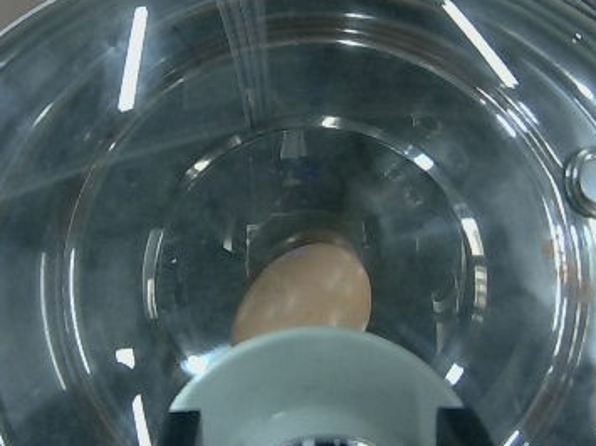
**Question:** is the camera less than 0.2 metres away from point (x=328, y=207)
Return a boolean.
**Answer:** False

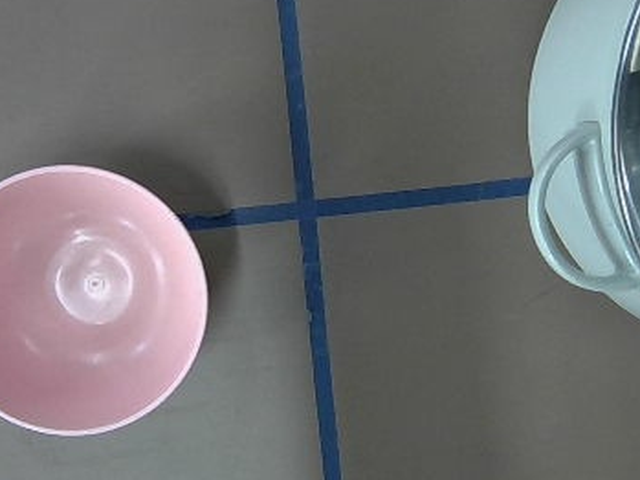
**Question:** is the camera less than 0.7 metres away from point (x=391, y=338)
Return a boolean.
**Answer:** True

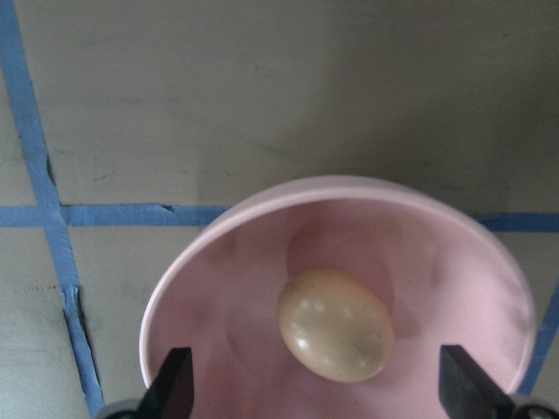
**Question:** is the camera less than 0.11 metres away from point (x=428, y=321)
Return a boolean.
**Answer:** False

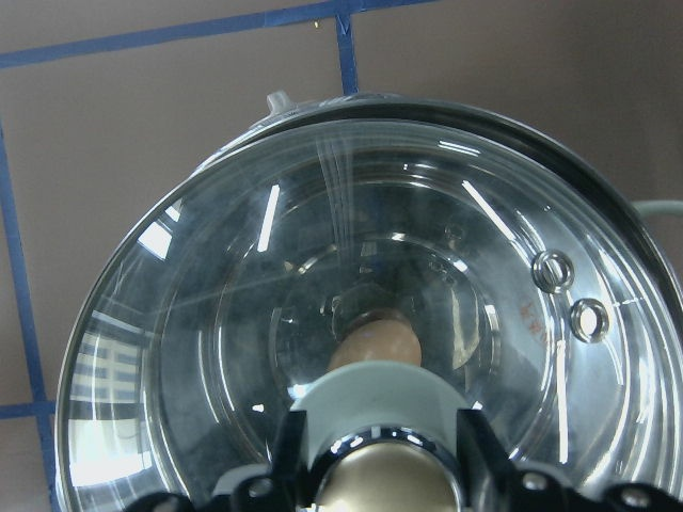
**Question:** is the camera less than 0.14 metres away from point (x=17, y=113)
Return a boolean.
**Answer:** False

